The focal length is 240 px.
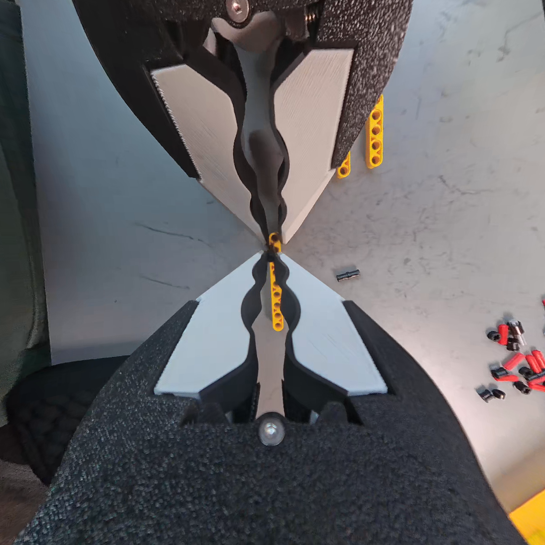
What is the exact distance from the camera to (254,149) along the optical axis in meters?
0.154

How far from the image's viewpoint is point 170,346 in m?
0.075

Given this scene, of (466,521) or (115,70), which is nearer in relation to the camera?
(466,521)

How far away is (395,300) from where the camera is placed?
17.6 cm

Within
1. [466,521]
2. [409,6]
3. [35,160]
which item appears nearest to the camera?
[466,521]

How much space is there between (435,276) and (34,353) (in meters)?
0.306

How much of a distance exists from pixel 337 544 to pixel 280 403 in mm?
176

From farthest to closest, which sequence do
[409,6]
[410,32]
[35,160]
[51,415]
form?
[51,415] → [35,160] → [410,32] → [409,6]

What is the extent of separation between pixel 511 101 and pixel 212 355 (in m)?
0.218

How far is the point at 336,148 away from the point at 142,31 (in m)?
0.072

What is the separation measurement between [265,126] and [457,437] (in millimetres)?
168

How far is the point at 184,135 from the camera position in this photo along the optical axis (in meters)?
0.094

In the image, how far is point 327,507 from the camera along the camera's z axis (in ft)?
0.133

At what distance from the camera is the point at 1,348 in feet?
0.524

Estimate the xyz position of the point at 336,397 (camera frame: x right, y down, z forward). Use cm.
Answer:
(1.7, 3.3, 6.3)

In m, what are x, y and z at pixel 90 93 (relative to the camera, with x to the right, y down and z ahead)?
(-0.111, -0.109, 0.148)

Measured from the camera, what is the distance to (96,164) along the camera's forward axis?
0.517ft

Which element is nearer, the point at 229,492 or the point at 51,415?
the point at 229,492

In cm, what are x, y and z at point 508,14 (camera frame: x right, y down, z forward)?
(13.2, -14.3, 13.4)

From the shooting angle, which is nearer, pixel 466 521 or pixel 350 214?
pixel 466 521

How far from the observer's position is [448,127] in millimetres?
148

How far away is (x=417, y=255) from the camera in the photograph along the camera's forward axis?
168 mm

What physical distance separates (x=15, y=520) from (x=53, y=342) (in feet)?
6.695
